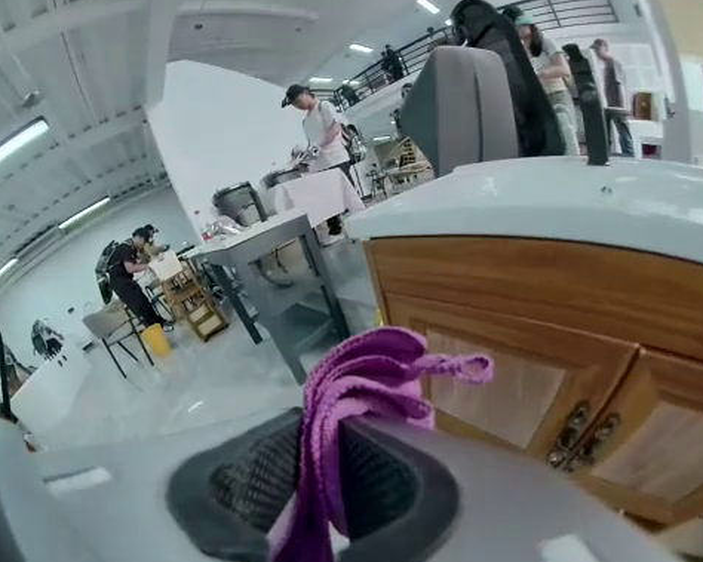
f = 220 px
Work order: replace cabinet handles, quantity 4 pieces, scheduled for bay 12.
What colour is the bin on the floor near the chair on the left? The bin is yellow.
Determine whether the panelled doors located at (502, 372) is positioned at a distance of less than 0.1 metres from the camera. nope
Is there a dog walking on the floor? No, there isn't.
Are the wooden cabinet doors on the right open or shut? They are shut.
Which object has the greater depth, the spot at (325, 371) or the spot at (503, 423)? spot at (503, 423)
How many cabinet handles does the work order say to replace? 4 pieces
